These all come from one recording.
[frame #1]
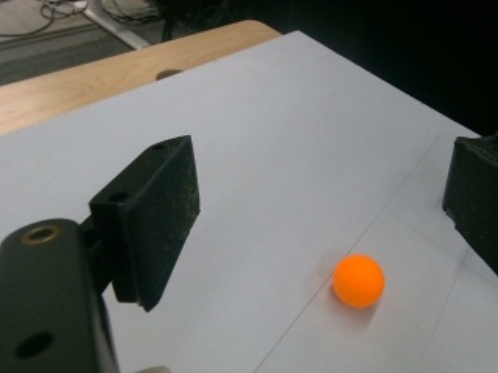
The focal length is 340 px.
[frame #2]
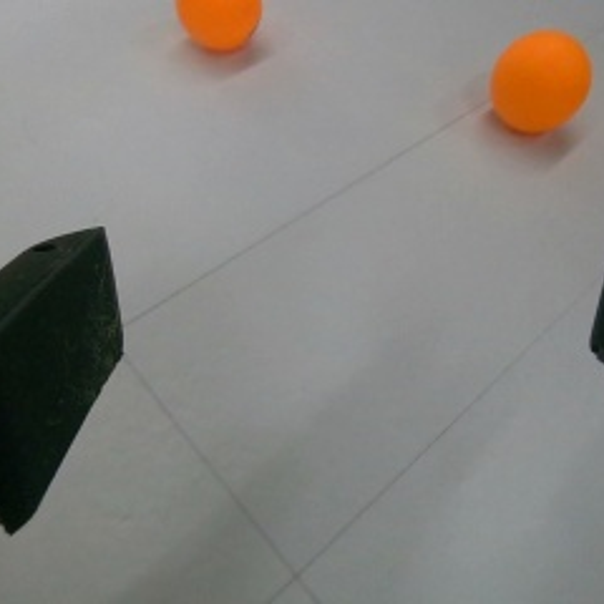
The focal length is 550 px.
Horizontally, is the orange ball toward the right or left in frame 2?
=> right
